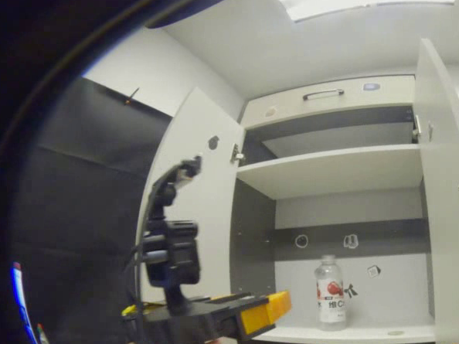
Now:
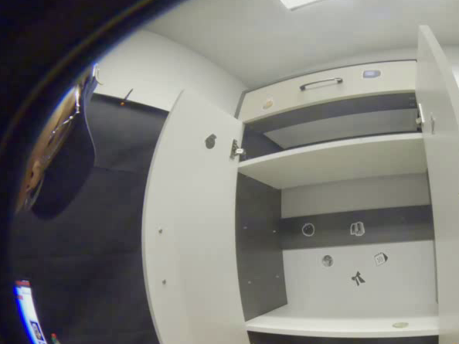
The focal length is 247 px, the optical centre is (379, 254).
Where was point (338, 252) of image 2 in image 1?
[331, 264]
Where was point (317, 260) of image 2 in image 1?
[310, 271]
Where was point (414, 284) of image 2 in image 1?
[407, 297]
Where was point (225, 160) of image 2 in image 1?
[225, 163]
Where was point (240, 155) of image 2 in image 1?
[240, 160]
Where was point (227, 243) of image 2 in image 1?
[222, 247]
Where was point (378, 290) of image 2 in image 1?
[371, 301]
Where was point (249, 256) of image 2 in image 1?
[242, 264]
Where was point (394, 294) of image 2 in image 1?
[387, 306]
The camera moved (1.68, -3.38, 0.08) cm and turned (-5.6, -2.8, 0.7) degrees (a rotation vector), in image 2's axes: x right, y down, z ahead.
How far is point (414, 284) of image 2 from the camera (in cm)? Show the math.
In image 1: (407, 297)
Lens distortion: too large to triangulate
Depth ≈ 78.4 cm
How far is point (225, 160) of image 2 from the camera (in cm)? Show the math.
In image 1: (225, 163)
Lens distortion: too large to triangulate
Depth ≈ 46.3 cm
